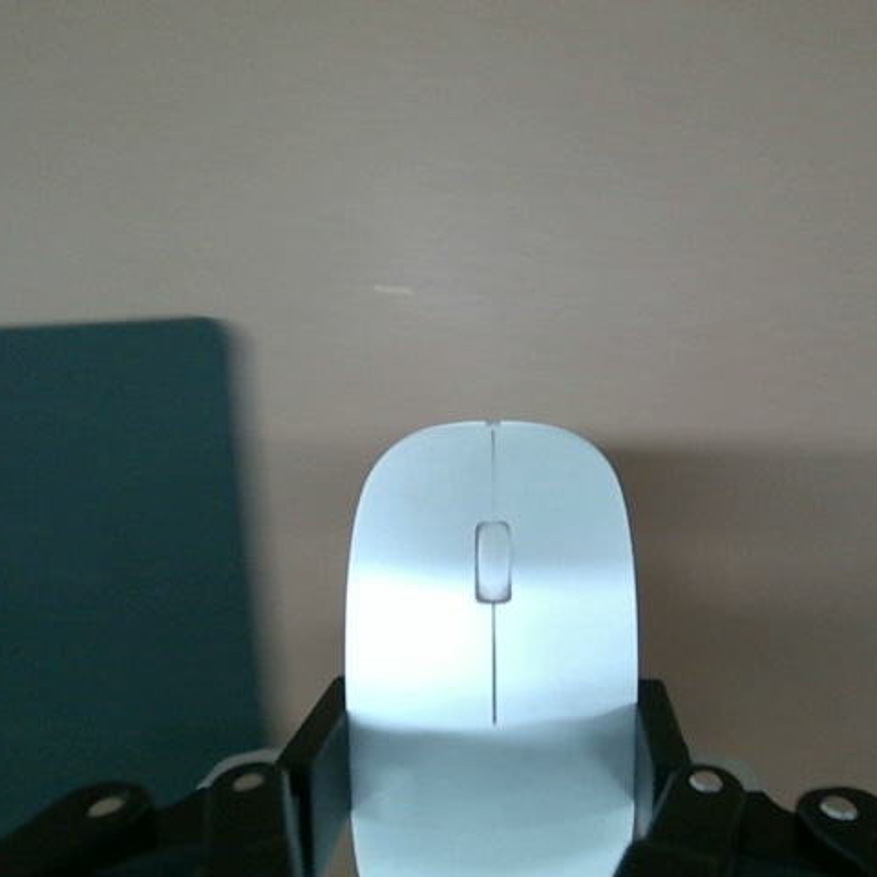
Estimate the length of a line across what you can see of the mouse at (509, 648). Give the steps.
Actual size ≈ 5.7 cm
Opposite edges: (346, 648), (636, 648)
Size in pixels = 636 − 346 = 290 px
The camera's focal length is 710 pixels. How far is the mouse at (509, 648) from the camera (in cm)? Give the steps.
Distance = focal length × actual size ÷ size in pixels = 710 × 5.7 ÷ 290 = 14.0 cm
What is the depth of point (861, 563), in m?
0.246
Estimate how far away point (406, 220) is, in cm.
23.5
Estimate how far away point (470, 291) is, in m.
0.237
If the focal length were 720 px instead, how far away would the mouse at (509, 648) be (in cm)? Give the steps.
Distance = focal length × actual size ÷ size in pixels = 720 × 5.7 ÷ 290 = 14.2 cm
